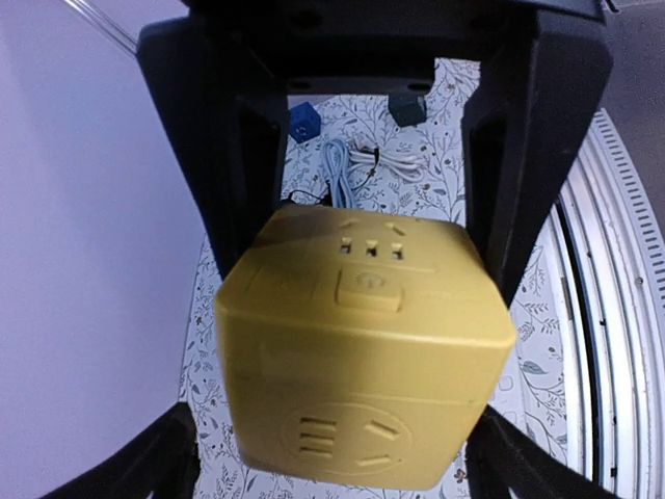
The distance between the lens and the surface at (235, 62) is 7.1 centimetres.
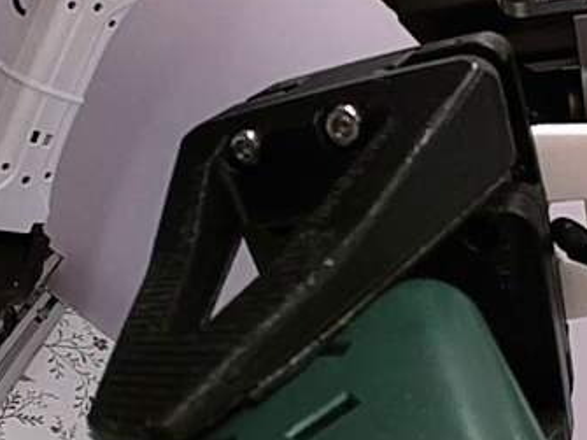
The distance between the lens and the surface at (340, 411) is 5.8 centimetres.
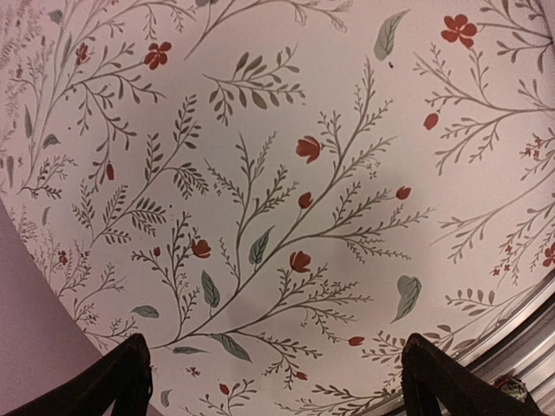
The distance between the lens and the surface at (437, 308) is 13.4 centimetres.
